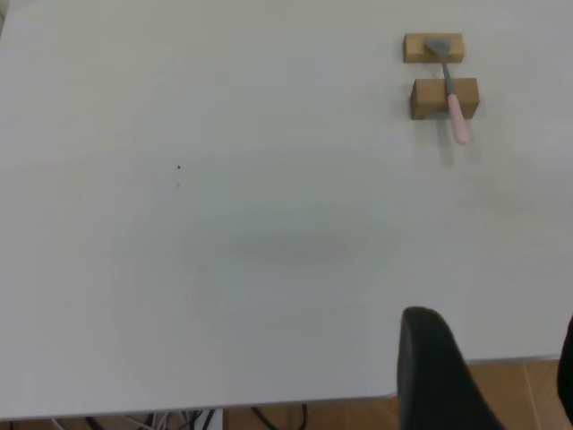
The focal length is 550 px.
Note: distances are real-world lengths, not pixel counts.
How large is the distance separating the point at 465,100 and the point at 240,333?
31.2cm

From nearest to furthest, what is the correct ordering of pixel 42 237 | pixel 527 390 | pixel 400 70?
pixel 42 237
pixel 400 70
pixel 527 390

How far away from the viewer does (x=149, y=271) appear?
0.51m

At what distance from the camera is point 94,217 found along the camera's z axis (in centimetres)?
53.5

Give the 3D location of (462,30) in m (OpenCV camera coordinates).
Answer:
(0.190, -0.215, 0.621)

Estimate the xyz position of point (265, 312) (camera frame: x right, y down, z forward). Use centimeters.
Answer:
(-2.4, 8.1, 48.7)

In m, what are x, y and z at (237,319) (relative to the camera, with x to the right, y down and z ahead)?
(-0.049, 0.087, 0.485)

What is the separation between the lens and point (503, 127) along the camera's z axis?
56.2 centimetres

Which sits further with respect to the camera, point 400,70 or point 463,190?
point 400,70

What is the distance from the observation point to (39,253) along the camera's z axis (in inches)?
20.45

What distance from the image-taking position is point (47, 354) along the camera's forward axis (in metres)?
0.48

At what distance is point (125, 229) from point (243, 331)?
155mm

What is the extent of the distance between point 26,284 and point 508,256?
43.9cm

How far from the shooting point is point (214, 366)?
468mm

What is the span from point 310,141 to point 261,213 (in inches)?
3.73

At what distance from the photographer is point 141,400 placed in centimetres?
45.8

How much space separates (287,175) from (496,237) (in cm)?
20.6

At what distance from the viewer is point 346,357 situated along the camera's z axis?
467mm

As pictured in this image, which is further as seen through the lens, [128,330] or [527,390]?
[527,390]

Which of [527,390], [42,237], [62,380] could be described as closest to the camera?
[62,380]

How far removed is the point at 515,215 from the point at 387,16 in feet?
0.91

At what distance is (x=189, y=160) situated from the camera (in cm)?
55.9

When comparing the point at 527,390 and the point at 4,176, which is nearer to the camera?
the point at 4,176
